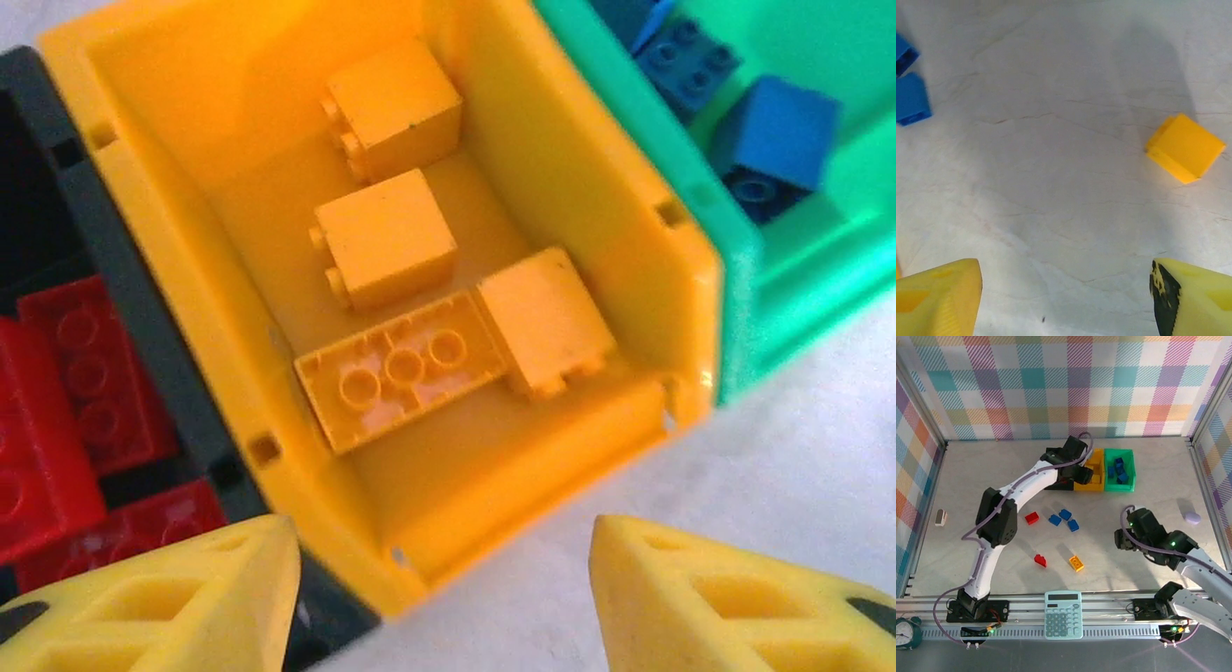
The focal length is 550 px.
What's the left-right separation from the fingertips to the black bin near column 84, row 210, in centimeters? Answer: 8.7 centimeters left
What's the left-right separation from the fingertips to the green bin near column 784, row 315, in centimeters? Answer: 10.5 centimeters right
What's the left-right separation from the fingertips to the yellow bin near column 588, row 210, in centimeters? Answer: 4.3 centimeters right
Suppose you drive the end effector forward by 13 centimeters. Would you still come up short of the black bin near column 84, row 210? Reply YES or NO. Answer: NO
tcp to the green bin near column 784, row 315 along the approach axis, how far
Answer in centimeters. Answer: About 8.5 centimeters
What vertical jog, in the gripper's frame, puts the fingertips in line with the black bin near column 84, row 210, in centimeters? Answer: 4.2 centimeters up
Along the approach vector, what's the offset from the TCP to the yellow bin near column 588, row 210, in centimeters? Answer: About 9.2 centimeters
